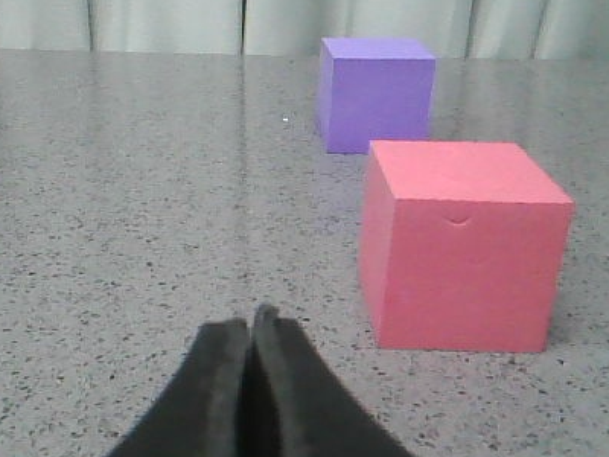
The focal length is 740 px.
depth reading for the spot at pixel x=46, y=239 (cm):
34
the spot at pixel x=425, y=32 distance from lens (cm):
70
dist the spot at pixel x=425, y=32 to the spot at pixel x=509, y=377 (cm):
50
